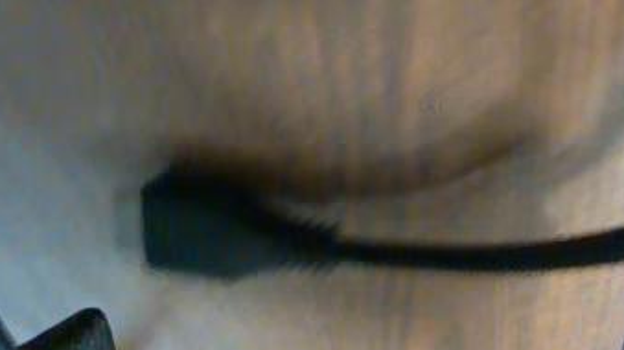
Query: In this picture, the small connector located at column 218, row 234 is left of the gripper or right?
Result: Left.
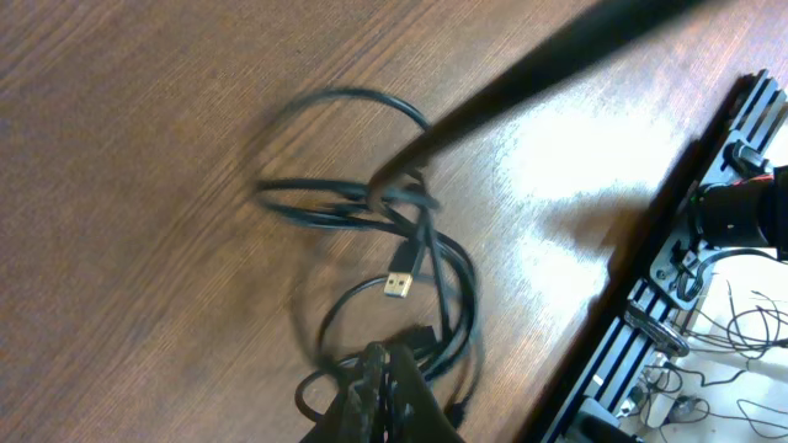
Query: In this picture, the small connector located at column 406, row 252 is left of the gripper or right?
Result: Right.
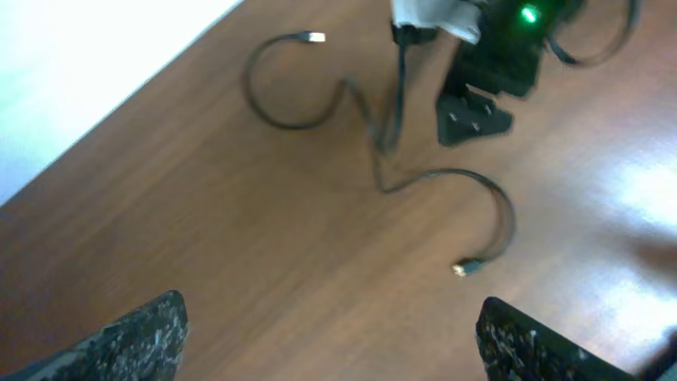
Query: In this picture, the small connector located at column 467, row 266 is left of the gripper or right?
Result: Right.
